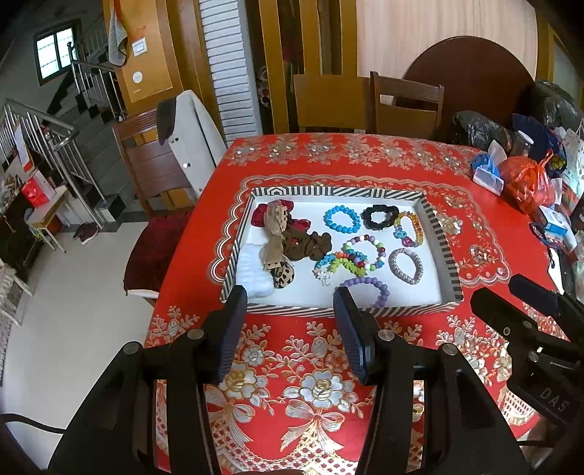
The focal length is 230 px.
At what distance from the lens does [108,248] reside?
4.722 feet

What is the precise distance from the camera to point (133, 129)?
2.290 feet

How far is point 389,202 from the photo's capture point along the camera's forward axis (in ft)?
1.291

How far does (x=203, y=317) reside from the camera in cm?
28.7

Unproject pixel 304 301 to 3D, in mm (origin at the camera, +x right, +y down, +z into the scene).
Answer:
(21, 84, 293)

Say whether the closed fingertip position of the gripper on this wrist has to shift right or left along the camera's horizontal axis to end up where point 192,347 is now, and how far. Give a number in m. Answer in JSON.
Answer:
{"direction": "left", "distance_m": 0.035}

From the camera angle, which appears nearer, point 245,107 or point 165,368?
point 165,368

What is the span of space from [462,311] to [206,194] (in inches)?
21.27

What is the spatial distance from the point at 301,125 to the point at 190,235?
2.786 ft

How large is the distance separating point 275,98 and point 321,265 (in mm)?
973

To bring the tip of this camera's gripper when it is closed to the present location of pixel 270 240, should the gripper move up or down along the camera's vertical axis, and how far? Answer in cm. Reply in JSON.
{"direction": "up", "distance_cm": 3.2}

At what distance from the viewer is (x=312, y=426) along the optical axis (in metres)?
0.188

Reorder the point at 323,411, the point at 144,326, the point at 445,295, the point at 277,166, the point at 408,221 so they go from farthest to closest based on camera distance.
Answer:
the point at 144,326 > the point at 277,166 > the point at 408,221 > the point at 445,295 > the point at 323,411

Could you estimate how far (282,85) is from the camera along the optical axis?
90.0cm

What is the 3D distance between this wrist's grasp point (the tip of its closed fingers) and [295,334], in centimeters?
16.1

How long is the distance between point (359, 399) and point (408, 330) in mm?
112

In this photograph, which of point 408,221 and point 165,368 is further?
point 408,221

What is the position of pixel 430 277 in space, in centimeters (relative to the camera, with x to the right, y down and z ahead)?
(21.8, 5.9, 29.5)

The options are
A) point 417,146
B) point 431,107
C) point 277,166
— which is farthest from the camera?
point 431,107

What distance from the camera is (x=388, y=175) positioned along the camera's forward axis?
1.558ft

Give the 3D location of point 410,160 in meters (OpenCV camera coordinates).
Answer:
(0.327, -0.210, 0.519)

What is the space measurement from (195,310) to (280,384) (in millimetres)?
160

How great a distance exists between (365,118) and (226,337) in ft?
3.626

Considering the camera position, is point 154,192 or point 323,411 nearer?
point 323,411

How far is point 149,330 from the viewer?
0.272 meters

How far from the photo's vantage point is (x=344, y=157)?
0.530m

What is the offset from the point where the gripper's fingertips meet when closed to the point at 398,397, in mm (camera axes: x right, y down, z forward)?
(31, 11, -83)
